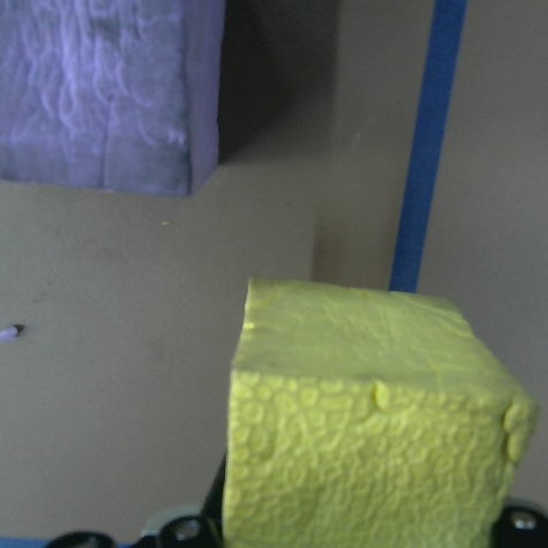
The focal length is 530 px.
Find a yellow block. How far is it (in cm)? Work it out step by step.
Position in the image: (379, 427)
Opposite edges: (230, 412), (531, 430)
Span in the image = √((531 - 230)² + (430 - 412)²) = 302 px
Physical span ≈ 5.6 cm
Distance = focal length × physical span / span in the image = 530 × 5.6 / 302 = 9.8 cm
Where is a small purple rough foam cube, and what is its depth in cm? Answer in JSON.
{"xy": [93, 94], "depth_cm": 10.4}
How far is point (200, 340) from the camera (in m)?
0.190
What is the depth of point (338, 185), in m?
0.175
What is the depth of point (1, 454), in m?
0.201
